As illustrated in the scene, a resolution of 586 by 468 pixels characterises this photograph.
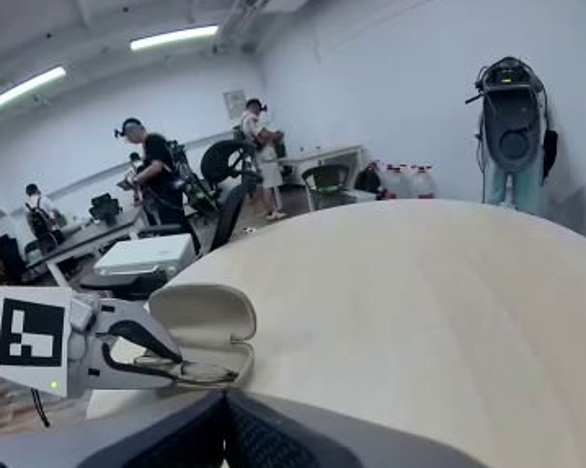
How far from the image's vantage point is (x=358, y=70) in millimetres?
2845

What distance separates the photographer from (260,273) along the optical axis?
51.8cm

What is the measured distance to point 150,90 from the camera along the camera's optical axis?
3.44 m

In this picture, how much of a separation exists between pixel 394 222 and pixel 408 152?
2.52 meters

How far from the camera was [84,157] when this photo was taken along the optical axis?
121.98 inches

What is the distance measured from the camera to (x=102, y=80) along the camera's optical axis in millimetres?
2963

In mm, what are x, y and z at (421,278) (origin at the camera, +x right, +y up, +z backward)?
(221, -69, -411)

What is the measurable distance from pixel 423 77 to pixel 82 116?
4.65 m

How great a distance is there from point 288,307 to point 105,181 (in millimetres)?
4435

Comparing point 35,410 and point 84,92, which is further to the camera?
point 84,92

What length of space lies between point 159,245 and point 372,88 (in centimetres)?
297.0

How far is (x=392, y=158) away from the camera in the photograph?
2.96 meters

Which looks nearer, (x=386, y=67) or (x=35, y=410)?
(x=35, y=410)

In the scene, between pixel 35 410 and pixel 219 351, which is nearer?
pixel 219 351

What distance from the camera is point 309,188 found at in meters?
2.96

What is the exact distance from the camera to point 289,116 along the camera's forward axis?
4247mm

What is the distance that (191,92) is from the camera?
12.520ft

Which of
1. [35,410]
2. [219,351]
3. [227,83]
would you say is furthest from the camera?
[227,83]

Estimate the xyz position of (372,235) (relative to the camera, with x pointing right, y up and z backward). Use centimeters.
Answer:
(19.0, -0.2, -59.8)

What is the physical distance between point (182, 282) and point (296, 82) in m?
4.14

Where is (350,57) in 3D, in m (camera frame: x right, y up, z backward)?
(0.782, 2.160, -2.842)

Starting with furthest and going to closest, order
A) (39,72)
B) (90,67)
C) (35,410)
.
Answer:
1. (90,67)
2. (39,72)
3. (35,410)

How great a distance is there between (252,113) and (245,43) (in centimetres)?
224.9
